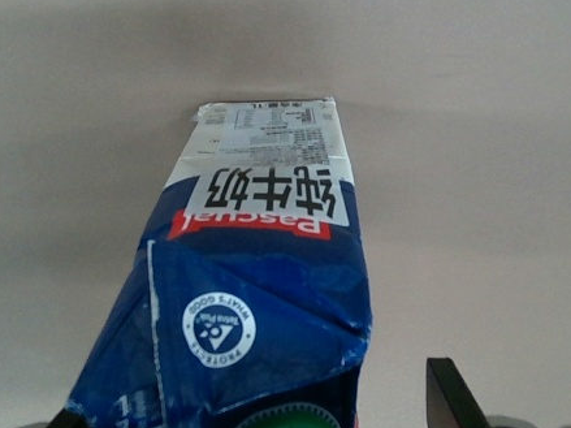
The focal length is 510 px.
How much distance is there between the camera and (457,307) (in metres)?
0.338

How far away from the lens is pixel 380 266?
0.323m

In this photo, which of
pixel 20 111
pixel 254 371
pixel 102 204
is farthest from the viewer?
pixel 102 204

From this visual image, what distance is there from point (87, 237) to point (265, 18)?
0.170 metres

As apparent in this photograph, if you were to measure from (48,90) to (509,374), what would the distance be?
0.357 metres

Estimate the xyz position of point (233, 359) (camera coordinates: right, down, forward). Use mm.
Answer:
(-11, 32, 115)

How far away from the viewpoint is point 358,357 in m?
0.117

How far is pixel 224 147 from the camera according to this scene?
0.211 m

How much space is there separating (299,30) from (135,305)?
0.185m

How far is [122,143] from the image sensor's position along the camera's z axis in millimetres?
287

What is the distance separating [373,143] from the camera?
0.285m

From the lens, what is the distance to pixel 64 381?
0.369m

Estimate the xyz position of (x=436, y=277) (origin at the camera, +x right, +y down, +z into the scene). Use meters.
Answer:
(0.099, 0.041, 0.327)

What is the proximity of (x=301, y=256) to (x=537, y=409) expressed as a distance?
34.5 centimetres

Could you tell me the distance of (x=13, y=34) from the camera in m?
0.260

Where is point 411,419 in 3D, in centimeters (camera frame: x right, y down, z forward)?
(9.6, 15.6, 38.6)

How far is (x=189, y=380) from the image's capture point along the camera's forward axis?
11.1 cm

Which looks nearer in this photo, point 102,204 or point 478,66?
point 478,66

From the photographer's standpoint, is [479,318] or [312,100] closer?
[312,100]

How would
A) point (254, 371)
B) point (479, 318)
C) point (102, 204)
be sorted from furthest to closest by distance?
point (479, 318) → point (102, 204) → point (254, 371)

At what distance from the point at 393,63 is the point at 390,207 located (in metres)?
0.087

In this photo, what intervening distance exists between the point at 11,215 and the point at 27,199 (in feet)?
0.052
